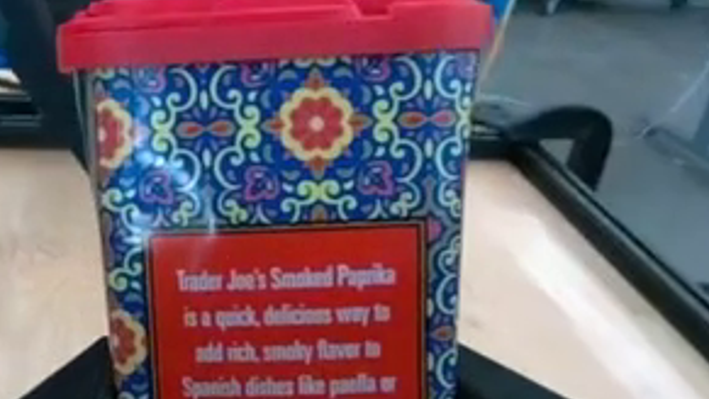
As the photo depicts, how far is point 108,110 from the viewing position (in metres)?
0.08

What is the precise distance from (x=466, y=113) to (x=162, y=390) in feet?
0.14

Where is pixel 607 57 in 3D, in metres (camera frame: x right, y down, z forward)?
(1.235, -0.712, 4.337)

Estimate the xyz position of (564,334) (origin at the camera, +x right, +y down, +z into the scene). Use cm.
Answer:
(11.7, 7.9, 48.7)

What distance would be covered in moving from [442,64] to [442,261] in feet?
0.07

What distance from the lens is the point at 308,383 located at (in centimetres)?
8.6

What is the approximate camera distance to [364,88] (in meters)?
0.08

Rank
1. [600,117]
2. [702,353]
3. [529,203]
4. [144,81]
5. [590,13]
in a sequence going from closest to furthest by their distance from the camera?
1. [144,81]
2. [702,353]
3. [529,203]
4. [600,117]
5. [590,13]

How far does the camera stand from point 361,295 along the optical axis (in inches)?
3.37

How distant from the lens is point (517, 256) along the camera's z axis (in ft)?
1.85

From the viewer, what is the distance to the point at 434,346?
0.289 ft

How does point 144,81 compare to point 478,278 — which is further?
point 478,278

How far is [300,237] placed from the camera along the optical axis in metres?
0.08

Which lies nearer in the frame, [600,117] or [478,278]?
[478,278]

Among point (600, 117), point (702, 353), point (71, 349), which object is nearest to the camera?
point (71, 349)

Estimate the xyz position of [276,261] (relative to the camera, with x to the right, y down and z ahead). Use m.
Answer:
(-0.008, 0.007, 0.083)

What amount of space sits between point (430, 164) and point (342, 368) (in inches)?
0.93

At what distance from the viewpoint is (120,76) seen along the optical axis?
0.08 metres

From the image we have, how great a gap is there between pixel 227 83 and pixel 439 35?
0.071ft

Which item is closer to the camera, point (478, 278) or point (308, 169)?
point (308, 169)

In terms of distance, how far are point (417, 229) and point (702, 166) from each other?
325.6 cm

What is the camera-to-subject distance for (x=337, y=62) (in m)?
0.08

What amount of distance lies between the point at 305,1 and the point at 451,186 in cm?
2.5
